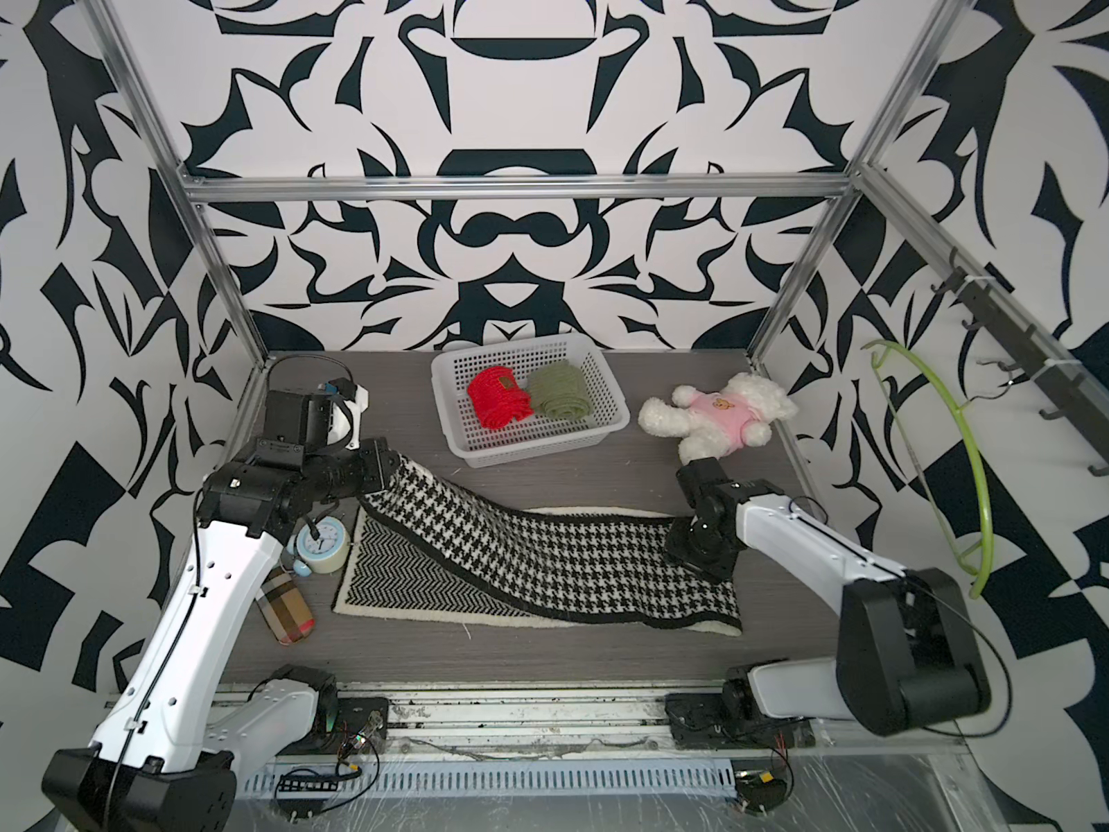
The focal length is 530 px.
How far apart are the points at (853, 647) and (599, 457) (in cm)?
60.0
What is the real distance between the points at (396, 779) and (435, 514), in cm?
35.8
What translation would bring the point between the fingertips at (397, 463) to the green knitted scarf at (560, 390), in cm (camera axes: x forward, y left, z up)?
33.1, -27.1, 11.1
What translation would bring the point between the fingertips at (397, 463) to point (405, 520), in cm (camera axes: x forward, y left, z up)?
3.2, -0.6, -8.6
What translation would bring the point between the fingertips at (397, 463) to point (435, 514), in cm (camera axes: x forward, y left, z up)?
3.8, -4.9, -7.9
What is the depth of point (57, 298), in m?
0.672
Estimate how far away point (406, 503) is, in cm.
75.5
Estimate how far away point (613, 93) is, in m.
0.838
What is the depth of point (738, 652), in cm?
82.5
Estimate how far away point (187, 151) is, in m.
0.897
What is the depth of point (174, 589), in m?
0.928
